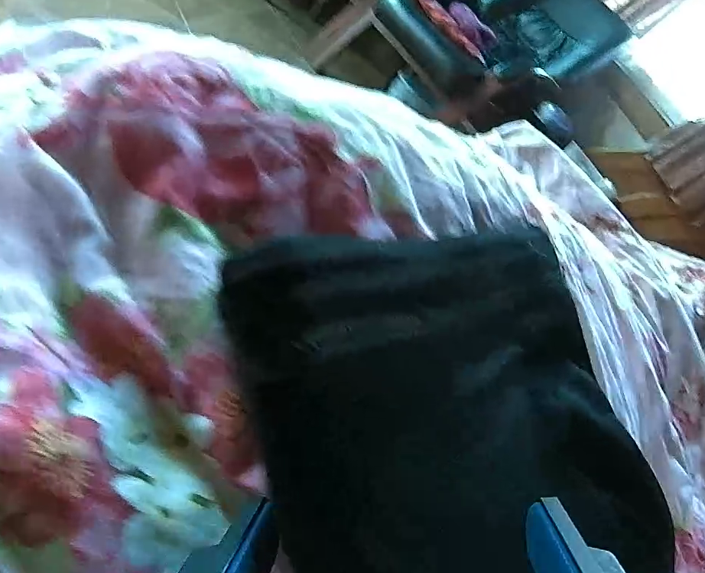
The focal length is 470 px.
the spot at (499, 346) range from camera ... 18.1 cm.
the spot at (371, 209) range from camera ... 18.8 cm.
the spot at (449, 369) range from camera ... 15.4 cm.
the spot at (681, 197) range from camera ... 142.3 cm.
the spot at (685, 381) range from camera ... 54.9 cm.
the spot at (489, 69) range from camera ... 145.8 cm.
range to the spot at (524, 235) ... 22.4 cm.
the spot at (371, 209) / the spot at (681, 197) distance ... 175.2 cm.
